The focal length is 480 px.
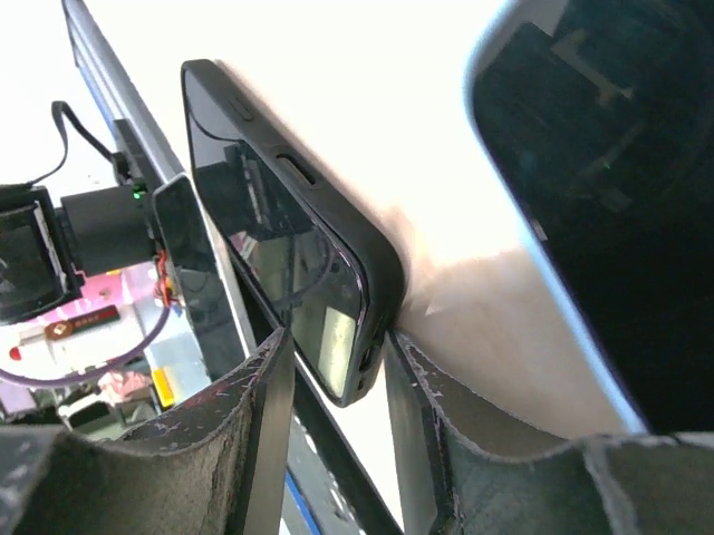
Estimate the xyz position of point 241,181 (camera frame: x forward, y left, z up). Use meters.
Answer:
(0.188, 0.045, 0.034)

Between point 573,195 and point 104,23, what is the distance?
43.2 centimetres

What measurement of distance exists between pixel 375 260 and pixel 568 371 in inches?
2.24

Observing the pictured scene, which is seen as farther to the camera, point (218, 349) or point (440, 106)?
point (218, 349)

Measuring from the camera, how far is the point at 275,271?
18.9 centimetres

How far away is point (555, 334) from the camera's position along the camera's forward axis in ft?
0.32

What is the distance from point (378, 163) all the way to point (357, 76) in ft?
0.08

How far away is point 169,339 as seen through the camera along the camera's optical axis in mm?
538

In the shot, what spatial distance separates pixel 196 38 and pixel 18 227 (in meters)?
0.19

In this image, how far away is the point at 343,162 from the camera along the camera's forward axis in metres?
0.15

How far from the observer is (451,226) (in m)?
0.12

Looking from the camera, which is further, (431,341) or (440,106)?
(431,341)

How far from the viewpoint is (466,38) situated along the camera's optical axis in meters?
0.10

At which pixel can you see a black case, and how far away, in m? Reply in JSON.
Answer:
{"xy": [299, 251], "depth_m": 0.163}

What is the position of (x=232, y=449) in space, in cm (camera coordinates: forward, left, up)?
(6.6, 1.7, -2.5)

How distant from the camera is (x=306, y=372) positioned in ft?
0.75

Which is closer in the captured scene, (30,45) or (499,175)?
(499,175)

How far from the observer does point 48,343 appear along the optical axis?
68.5cm
